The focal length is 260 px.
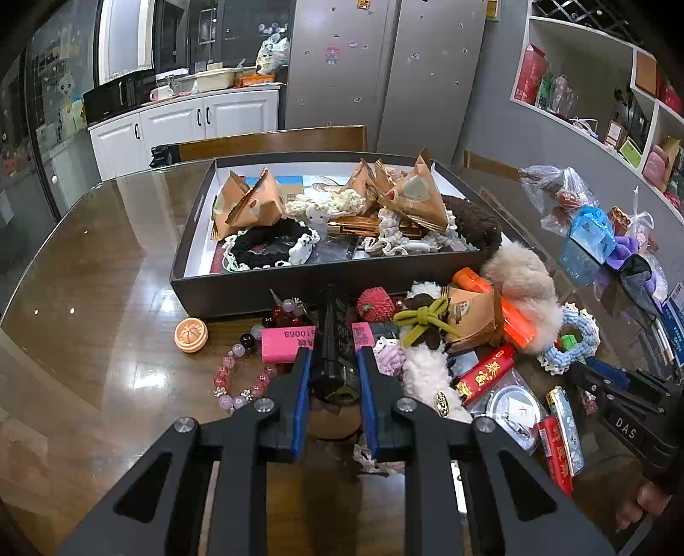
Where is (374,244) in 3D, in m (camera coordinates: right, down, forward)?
(0.031, -0.034, 0.207)

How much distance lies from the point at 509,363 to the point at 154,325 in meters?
0.263

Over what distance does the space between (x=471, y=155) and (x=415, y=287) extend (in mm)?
506

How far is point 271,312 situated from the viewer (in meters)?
0.178

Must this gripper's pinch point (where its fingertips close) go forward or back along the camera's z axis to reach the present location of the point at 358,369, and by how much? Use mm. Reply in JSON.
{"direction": "back", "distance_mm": 23}

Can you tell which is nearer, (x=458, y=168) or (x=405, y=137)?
(x=458, y=168)

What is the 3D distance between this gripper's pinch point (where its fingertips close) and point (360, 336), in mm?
18

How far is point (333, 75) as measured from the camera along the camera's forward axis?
853mm

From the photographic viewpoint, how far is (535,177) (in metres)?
0.585

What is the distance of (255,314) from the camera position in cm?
17.9

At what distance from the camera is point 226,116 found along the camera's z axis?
1201 millimetres

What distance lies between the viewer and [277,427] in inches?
2.71

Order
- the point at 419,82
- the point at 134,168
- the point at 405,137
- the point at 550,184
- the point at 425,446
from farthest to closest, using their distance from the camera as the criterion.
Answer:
the point at 134,168 → the point at 405,137 → the point at 419,82 → the point at 550,184 → the point at 425,446

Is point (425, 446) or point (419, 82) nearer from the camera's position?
point (425, 446)

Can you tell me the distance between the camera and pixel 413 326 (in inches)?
5.63

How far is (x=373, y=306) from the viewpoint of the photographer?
6.59 inches

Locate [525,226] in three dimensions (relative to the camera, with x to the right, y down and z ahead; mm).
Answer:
(310, -98, 338)

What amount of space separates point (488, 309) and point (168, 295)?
236 millimetres

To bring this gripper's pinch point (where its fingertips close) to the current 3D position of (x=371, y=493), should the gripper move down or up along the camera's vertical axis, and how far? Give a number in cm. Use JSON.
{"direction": "down", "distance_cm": 7.5}

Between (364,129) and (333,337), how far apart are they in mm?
505

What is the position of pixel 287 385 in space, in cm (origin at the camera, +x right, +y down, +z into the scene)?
(-1.7, 3.5, 8.8)

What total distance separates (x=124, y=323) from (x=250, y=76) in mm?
1679

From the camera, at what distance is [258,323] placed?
17.5 cm

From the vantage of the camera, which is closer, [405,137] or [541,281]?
[541,281]

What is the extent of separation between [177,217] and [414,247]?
0.838 ft

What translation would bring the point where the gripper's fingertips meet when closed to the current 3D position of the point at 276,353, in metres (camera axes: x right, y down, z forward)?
(-0.031, 0.001, 0.004)

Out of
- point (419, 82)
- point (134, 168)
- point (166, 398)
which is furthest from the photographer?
point (134, 168)
